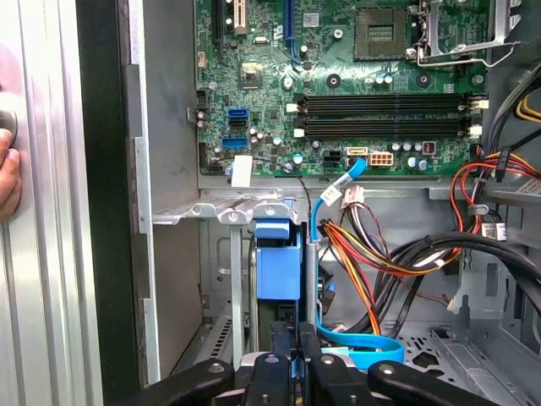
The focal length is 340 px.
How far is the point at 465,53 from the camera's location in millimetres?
269

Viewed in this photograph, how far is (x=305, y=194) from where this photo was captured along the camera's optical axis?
31.0cm

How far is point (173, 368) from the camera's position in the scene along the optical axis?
0.762 feet

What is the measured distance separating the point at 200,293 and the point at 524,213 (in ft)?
0.896

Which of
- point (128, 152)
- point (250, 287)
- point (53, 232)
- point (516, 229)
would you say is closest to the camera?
point (128, 152)

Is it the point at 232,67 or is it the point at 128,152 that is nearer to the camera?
the point at 128,152

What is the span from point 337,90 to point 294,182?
0.288 ft

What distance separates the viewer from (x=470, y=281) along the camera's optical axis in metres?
0.254

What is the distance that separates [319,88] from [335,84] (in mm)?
14

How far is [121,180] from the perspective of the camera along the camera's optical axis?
149mm

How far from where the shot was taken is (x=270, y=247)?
6.44 inches

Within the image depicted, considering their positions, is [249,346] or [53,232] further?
[53,232]

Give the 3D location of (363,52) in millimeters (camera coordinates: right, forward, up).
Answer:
(78, 281, 132)

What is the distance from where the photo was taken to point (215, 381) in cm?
9.7

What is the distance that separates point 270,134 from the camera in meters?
0.296

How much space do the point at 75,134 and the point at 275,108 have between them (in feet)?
0.665

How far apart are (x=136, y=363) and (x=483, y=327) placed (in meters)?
0.277

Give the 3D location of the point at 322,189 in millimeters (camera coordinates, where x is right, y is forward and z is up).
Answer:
(48, 309, 16)

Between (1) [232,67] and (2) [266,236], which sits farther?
(1) [232,67]

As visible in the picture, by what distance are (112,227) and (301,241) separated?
0.298 ft

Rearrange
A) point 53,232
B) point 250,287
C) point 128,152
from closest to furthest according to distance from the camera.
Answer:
point 128,152 → point 250,287 → point 53,232

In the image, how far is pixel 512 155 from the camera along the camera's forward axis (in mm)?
251

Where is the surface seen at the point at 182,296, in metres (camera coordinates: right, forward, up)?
(-0.071, 0.266, -0.071)
